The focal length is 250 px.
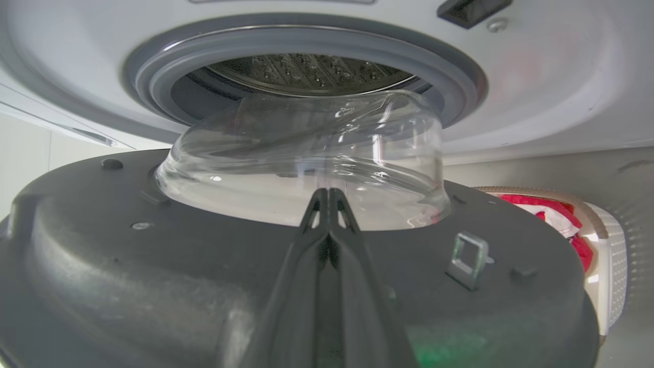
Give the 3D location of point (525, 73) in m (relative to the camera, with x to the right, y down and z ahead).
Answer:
(0.139, -0.075, 0.169)

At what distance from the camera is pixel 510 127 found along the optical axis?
0.276 m

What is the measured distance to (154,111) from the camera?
263 millimetres

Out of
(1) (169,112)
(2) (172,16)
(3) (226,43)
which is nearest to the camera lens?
(2) (172,16)

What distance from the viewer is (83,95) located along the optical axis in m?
0.222

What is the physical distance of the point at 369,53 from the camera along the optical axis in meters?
0.153

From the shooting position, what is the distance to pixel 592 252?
0.301m

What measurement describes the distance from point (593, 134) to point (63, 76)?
503mm

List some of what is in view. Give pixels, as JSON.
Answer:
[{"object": "washing machine door", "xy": [154, 266]}]

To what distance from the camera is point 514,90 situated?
0.650 ft

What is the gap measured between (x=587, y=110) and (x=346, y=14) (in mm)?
208

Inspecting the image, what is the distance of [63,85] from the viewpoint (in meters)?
0.196

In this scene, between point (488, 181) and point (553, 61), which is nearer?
point (553, 61)

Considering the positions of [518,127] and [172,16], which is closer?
[172,16]

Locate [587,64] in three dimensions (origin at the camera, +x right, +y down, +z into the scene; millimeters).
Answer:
(152, -68, 137)

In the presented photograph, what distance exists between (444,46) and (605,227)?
35.9cm

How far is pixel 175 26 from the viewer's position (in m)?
0.129

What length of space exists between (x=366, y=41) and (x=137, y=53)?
0.142 meters
